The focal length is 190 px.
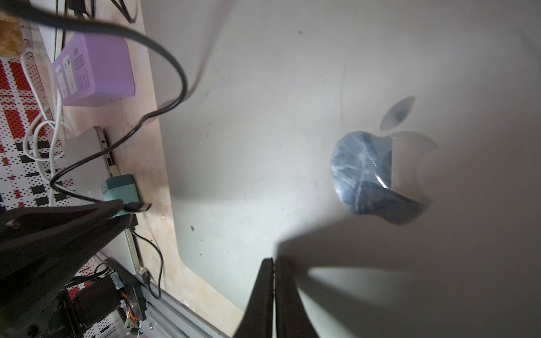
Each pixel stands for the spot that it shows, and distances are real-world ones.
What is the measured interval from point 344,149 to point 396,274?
0.045m

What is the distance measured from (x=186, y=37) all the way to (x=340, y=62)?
9.0cm

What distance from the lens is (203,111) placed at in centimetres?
11.0

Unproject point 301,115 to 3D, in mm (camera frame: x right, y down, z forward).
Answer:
(12, -19, 75)

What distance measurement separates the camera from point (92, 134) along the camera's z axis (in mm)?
270

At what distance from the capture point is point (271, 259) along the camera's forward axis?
9.6cm

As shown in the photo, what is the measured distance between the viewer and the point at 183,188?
5.62 inches

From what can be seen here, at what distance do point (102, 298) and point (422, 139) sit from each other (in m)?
0.495

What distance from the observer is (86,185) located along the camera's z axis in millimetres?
363

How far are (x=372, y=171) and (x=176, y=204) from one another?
0.488ft

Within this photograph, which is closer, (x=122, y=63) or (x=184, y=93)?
(x=184, y=93)

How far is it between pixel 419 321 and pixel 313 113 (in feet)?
0.255

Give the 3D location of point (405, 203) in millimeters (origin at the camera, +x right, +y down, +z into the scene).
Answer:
(43, 11, 61)

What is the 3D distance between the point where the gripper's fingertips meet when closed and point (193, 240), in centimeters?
8.3

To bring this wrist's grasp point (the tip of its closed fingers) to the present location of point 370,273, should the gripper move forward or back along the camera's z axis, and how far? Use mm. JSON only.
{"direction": "back", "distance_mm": 23}

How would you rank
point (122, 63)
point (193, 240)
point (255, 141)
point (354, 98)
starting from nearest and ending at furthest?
point (354, 98) → point (255, 141) → point (193, 240) → point (122, 63)

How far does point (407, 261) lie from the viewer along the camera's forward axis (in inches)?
2.52

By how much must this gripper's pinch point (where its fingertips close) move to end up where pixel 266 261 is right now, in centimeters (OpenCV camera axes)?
(-0.3, -0.7, -0.2)

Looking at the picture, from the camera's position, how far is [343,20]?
0.061m

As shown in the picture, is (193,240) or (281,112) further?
(193,240)

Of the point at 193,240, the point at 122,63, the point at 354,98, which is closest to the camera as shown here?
the point at 354,98

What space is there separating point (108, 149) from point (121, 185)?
0.223 feet

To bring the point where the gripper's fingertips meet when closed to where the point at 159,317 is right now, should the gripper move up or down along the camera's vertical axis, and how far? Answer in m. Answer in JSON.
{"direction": "down", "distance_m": 0.158}

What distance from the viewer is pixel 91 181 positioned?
32.8 centimetres

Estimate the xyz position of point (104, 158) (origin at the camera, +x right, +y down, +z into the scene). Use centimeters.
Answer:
(-23.3, -1.0, 26.3)

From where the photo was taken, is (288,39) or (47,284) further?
(47,284)

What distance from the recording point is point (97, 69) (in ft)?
0.539
